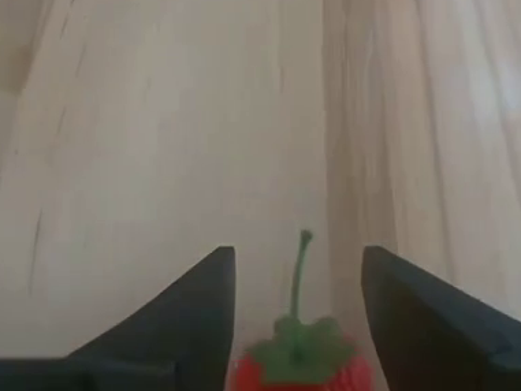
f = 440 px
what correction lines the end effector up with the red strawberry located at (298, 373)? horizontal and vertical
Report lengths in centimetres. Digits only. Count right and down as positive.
+0.0, +4.1
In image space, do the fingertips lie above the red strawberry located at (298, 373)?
yes
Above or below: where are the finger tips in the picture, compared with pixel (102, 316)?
above
